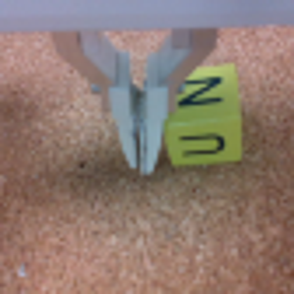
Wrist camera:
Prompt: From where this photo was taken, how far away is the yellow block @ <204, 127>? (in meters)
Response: Estimated at 0.163 m.

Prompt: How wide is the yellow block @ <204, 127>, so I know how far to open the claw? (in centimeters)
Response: Looks like 2.9 cm.

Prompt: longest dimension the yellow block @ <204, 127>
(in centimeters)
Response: Estimated 4.5 cm.

